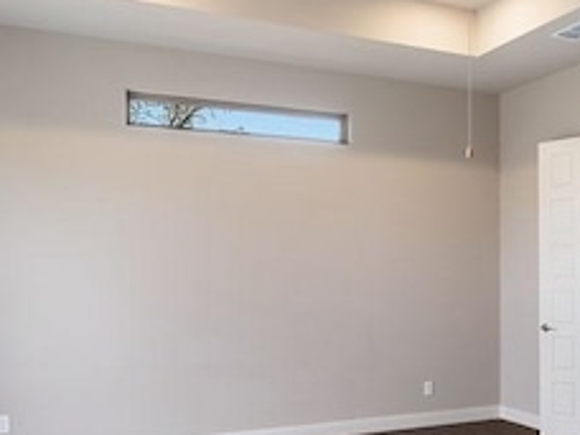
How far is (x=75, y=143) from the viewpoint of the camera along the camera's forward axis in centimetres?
503

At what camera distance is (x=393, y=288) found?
5.75 meters

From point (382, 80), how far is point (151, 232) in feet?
7.59

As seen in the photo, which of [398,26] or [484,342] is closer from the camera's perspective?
[398,26]

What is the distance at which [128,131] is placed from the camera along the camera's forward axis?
16.9 feet

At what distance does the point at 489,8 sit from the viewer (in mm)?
5167

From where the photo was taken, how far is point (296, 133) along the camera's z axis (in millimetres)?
5587

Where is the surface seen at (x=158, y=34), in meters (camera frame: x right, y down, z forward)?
(-0.86, -1.24, 5.01)

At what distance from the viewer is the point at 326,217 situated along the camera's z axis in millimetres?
5580

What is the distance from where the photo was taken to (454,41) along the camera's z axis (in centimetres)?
526

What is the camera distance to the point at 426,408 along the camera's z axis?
5773 millimetres

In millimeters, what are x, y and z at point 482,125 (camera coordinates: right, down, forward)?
(1784, -826, 6215)

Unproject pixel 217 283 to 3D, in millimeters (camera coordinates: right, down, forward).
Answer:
(-508, 510, 5247)

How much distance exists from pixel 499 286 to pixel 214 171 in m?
2.78

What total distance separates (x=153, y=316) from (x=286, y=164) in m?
1.54

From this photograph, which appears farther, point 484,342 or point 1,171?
point 484,342

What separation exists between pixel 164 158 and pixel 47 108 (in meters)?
0.82

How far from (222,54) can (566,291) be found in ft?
10.6

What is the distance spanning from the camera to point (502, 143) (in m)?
6.23

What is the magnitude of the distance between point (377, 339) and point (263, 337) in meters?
1.00
